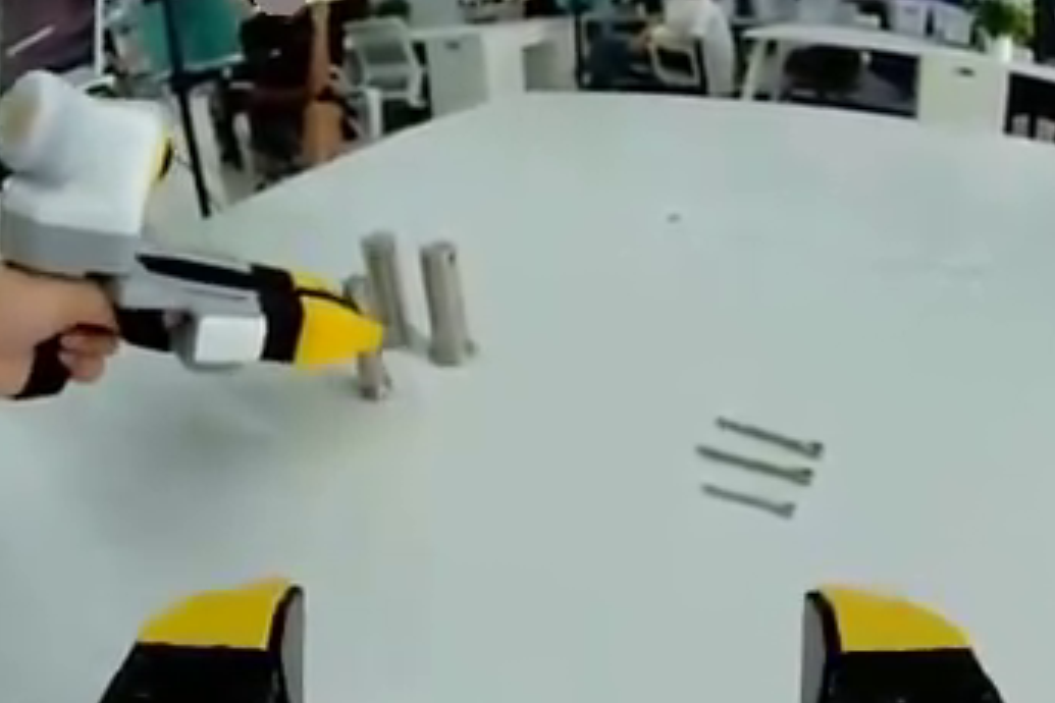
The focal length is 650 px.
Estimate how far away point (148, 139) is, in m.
0.210
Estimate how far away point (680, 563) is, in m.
0.216
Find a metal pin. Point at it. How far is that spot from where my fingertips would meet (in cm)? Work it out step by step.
Where the fingertips would meet: pixel (540, 605), depth ≈ 12.5 cm
Metal pin: pixel (451, 343), depth ≈ 34.5 cm
Forward = object depth - fingertip depth = 34.5 - 12.5 = 22.0 cm
Right of the fingertips ≈ -4.2 cm
Down from the fingertips ≈ -4.3 cm
Straight-line distance = √(forward² + right² + down²) = √(22.0² + (-4.2)² + (-4.3)²) = 22.8 cm
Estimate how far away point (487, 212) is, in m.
0.570
